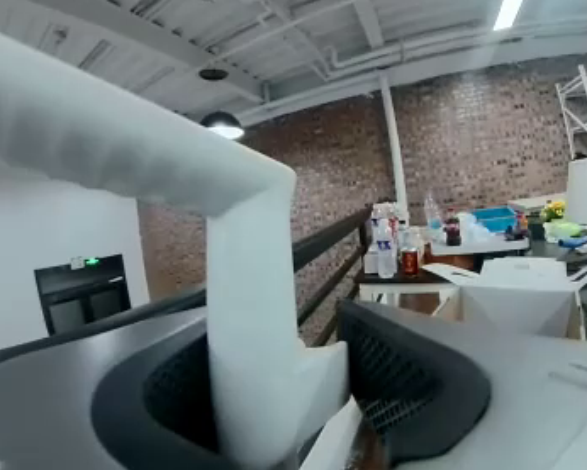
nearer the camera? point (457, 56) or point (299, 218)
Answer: point (457, 56)
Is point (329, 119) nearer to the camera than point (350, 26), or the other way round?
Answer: point (350, 26)
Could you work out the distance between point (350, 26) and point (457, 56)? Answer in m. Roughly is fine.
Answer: 1.4 m
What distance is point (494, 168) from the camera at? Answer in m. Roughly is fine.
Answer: 2.5 m
